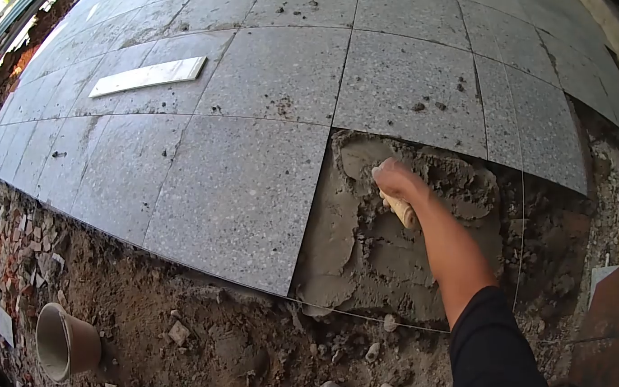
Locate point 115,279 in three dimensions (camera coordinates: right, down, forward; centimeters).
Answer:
(-60.0, 26.1, 68.1)

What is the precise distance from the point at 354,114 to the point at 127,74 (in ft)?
2.915

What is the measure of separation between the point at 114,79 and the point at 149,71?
7.54 inches

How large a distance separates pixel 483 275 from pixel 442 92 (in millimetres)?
541

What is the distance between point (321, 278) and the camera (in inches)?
21.55

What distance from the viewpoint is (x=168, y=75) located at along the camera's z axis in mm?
794

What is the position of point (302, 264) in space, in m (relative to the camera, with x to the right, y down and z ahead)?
(-0.013, 0.145, 0.561)

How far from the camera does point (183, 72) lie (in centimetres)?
77.6

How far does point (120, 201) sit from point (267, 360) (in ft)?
1.953

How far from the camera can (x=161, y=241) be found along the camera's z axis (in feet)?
1.987

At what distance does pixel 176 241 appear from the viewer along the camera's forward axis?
0.599m

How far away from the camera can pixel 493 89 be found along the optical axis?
25.47 inches

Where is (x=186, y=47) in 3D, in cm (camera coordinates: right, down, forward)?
(-44.2, -56.1, 86.7)

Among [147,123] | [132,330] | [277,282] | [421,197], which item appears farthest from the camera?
[147,123]

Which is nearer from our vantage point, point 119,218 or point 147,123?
point 119,218

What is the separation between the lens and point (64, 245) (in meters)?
0.741

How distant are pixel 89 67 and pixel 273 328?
1497mm

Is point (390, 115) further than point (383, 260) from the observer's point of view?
Yes

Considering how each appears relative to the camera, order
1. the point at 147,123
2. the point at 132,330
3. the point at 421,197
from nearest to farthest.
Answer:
the point at 421,197
the point at 132,330
the point at 147,123

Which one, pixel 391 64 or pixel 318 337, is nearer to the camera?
pixel 318 337

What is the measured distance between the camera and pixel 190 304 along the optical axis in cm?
61.5

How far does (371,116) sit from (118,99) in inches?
35.39

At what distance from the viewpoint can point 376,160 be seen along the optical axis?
23.82 inches
